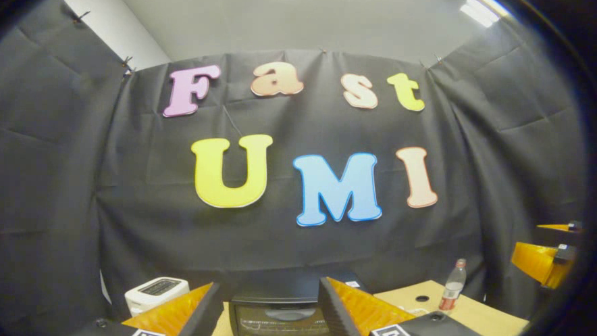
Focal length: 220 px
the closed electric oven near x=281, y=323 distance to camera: 16 inches
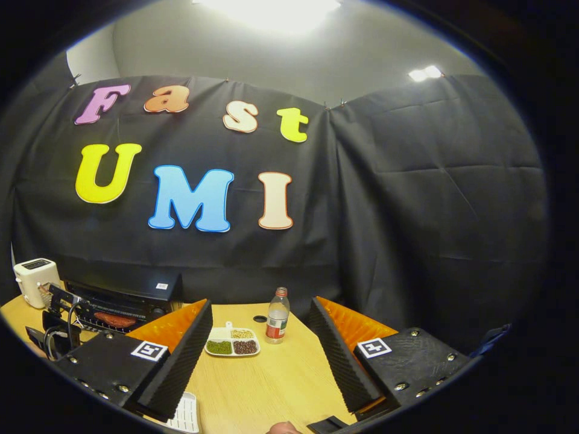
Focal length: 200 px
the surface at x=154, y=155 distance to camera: 25 inches
